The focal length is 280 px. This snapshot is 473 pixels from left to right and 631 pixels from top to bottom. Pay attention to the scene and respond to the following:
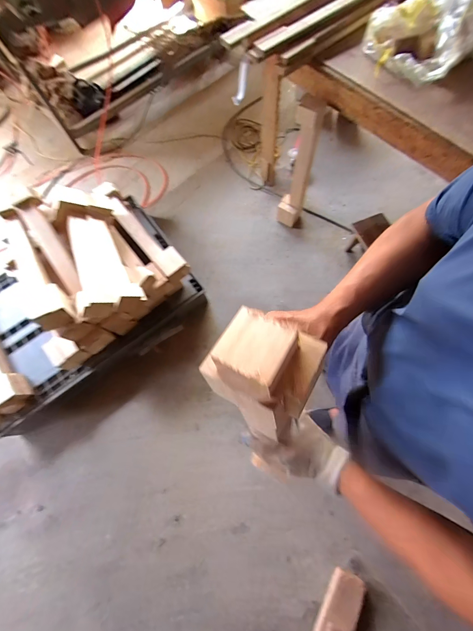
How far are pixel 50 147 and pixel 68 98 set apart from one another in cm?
31.3

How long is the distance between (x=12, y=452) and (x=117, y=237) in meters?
1.122

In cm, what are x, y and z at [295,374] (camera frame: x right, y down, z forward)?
(5.7, 5.5, 26.9)

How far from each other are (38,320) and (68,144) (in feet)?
4.529

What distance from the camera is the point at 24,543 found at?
4.164 ft

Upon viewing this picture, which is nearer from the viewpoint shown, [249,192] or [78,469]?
[78,469]

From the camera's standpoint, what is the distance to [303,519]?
1214 millimetres

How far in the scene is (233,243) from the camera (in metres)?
1.589

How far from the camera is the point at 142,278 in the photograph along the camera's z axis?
1.146 meters

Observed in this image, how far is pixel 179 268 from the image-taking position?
4.090 feet

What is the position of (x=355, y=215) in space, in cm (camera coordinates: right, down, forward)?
(66.5, -56.3, 156.6)

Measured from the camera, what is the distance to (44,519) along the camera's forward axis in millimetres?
1292

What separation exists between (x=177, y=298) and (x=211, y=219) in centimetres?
54.7

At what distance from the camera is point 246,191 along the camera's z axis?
163.0 cm

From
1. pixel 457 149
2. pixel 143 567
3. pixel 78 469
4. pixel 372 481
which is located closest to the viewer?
pixel 372 481

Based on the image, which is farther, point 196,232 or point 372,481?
point 196,232

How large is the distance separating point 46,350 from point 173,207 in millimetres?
970

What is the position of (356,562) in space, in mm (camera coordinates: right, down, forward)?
(489, 1004, 1157)

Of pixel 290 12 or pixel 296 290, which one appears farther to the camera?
pixel 296 290

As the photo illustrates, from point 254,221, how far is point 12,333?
1.361m

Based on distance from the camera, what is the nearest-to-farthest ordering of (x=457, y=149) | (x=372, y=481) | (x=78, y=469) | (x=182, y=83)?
(x=372, y=481)
(x=457, y=149)
(x=78, y=469)
(x=182, y=83)

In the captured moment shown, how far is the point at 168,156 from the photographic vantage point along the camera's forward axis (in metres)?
1.774

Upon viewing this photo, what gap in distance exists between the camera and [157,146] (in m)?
1.757
